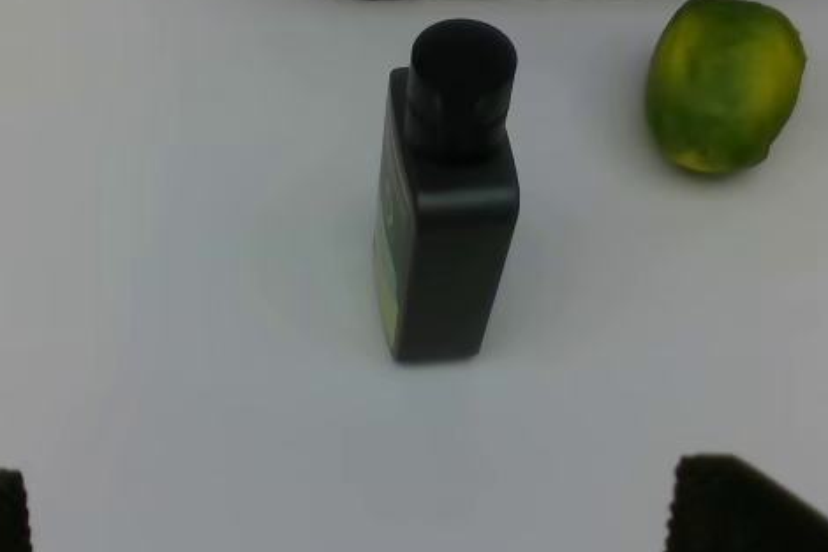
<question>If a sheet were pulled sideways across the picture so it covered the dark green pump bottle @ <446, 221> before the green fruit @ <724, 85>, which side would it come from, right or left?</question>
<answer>left</answer>
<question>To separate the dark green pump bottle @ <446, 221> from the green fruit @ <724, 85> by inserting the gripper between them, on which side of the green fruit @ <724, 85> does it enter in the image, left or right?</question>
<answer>left</answer>
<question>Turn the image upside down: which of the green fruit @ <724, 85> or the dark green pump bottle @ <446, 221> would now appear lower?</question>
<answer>the green fruit</answer>
